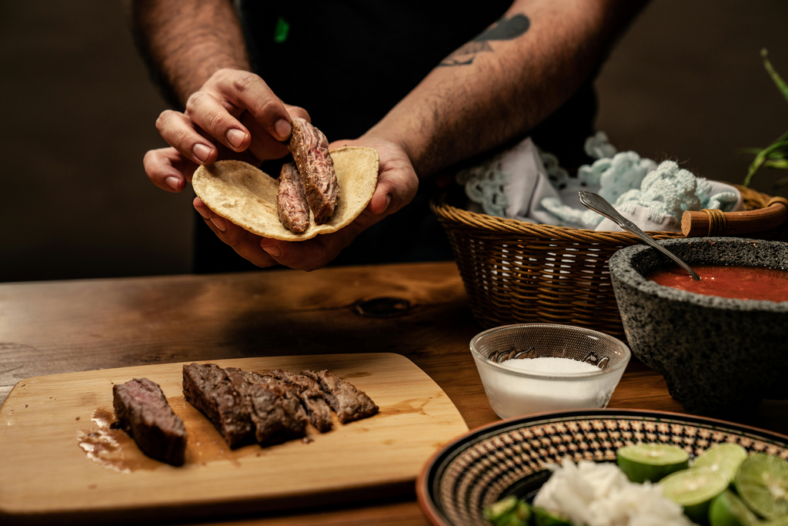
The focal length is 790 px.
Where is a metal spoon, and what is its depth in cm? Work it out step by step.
Location: (628, 226)
Opposite edges: (579, 192), (699, 276)
Size in pixels = √((699 − 579)² + (276 − 192)²) = 146 px
Real size ≈ 11.7 cm
Depth = focal length × real size / size in pixels = 790 × 11.7 / 146 = 63.3 cm
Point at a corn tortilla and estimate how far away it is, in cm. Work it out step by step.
Location: (262, 189)
Opposite edges: (201, 198), (374, 187)
Size in pixels = √((374 − 201)² + (198 − 187)²) = 173 px
Real size ≈ 14.6 cm
Depth = focal length × real size / size in pixels = 790 × 14.6 / 173 = 66.7 cm
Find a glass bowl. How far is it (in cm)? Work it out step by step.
Location: (549, 382)
Opposite edges: (477, 367), (625, 367)
Size in pixels = 625 − 477 = 148 px
Real size ≈ 10.4 cm
Depth = focal length × real size / size in pixels = 790 × 10.4 / 148 = 55.5 cm
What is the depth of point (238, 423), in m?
0.522
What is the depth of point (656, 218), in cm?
63.6
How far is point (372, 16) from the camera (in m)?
0.925
